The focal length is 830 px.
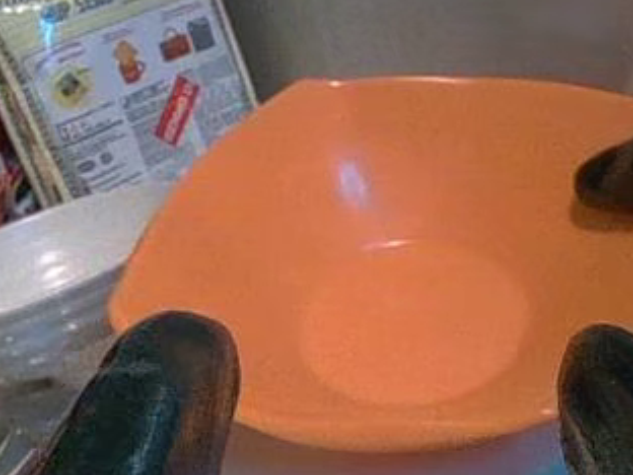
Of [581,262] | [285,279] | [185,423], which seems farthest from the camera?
[285,279]

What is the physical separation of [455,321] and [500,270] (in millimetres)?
30

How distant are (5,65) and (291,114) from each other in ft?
0.680

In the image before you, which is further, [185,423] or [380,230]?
[380,230]

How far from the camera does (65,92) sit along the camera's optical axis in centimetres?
48.4

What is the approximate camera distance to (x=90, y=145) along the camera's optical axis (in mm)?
493

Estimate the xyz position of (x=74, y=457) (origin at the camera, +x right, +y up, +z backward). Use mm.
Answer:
(-20, -18, -67)

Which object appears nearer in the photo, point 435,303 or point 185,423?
point 185,423

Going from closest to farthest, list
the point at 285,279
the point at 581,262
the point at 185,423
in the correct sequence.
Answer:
1. the point at 185,423
2. the point at 581,262
3. the point at 285,279

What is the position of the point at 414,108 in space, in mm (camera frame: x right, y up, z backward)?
(42, 55, -357)

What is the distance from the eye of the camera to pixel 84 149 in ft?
1.614

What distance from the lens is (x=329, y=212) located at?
1.170 feet

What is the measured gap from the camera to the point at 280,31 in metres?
0.548

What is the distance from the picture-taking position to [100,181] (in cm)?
49.9

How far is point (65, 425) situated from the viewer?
0.238ft

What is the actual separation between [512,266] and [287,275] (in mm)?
90

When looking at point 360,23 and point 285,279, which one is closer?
point 285,279

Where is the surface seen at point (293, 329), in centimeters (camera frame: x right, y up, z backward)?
(-0.9, -3.6, -31.4)

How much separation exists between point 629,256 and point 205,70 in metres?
0.332

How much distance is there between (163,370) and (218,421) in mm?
17

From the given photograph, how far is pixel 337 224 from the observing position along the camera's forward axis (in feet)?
1.165

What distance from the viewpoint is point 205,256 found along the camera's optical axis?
32.3 cm

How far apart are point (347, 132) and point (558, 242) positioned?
11.1cm
